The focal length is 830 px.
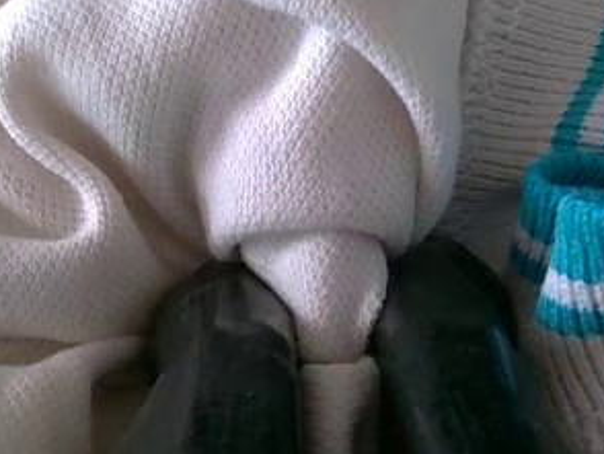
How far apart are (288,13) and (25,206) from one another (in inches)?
1.30

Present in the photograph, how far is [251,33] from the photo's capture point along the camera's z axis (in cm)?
8.2

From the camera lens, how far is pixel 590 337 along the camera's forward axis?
3.06 inches

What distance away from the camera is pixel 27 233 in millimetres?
85

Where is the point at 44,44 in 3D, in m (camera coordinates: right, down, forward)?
(-0.026, -0.019, 0.085)

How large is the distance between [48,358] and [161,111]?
2.7cm

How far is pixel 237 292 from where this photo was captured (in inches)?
3.09

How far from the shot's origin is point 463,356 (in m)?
0.069

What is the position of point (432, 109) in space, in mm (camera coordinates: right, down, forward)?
(12, -11, 79)

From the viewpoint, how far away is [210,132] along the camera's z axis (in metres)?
0.083

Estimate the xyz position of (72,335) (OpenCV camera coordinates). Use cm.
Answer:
(-2.3, 1.1, 8.6)

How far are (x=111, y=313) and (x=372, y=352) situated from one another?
2.8 cm

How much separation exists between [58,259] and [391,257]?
0.033m

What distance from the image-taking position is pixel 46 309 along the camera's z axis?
8.5cm

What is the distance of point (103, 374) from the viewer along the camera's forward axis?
0.082 m

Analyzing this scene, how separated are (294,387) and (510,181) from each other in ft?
0.118

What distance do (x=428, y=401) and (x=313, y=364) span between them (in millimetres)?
14

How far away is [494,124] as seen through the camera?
0.091 m
